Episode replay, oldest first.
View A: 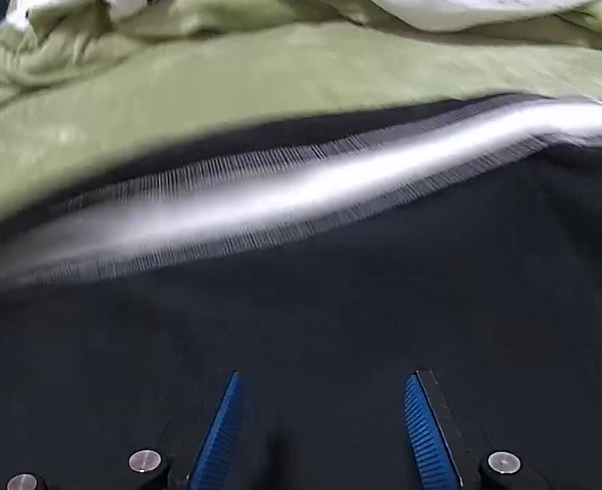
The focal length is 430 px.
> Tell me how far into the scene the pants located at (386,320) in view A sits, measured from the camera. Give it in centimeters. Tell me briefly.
Roughly 15.8 cm.
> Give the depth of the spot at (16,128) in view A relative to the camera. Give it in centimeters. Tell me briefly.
The spot at (16,128) in view A sits about 47.6 cm away.
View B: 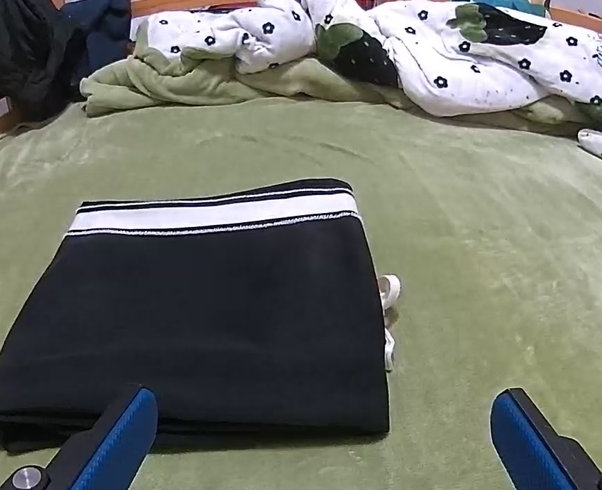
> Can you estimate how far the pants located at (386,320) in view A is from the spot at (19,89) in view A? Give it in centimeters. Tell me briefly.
~69.6 cm
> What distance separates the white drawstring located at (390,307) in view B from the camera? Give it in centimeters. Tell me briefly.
The white drawstring located at (390,307) in view B sits about 34.8 cm away.
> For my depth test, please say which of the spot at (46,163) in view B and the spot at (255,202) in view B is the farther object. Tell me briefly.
The spot at (46,163) in view B sits farther back.
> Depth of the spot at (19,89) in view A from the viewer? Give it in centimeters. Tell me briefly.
About 55.7 cm.
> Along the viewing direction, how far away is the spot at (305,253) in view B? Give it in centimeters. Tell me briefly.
It's about 35.8 cm away.
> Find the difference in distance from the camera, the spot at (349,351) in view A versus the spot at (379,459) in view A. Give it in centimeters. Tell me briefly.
It's 2.6 cm deeper.
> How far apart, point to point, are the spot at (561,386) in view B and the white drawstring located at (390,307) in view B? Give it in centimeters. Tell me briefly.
Just about 16.1 cm.
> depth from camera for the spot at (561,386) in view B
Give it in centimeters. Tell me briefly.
28.6 cm from the camera.
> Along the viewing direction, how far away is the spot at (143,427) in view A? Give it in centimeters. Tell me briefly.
About 15.3 cm from the camera.
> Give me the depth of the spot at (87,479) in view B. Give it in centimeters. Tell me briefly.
7.0 cm.
